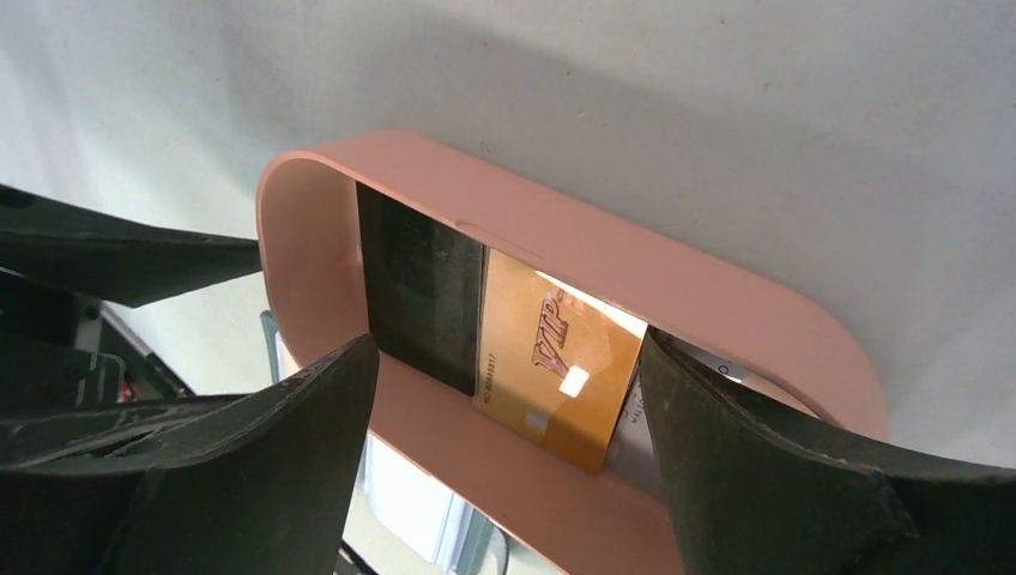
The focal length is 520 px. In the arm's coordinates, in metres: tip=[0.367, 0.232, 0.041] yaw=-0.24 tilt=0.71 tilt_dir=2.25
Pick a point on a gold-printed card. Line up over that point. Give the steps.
Gold-printed card: pixel (558, 340)
Going straight down, the gripper lands at: (536, 321)
Error right in the picture ≈ 0.007 m
Error up in the picture ≈ -0.004 m
Picture right, in the arm's axes = (cos(yaw), sin(yaw)) = (cos(-0.24), sin(-0.24)) = (0.971, -0.238)
Picture up, in the arm's axes = (-sin(yaw), cos(yaw)) = (0.238, 0.971)
Move = error right × picture right + error up × picture up = 0.007 × (0.971, -0.238) + (-0.004) × (0.238, 0.971) = (0.006, -0.006) m
Goal = tip + move = (0.367, 0.232) + (0.006, -0.006) = (0.373, 0.226) m
Distance to move = √(0.006² + (-0.006)²) = 0.008 m
Lined up before moving (within 0.02 m)? 0.008 < 0.02, so yes
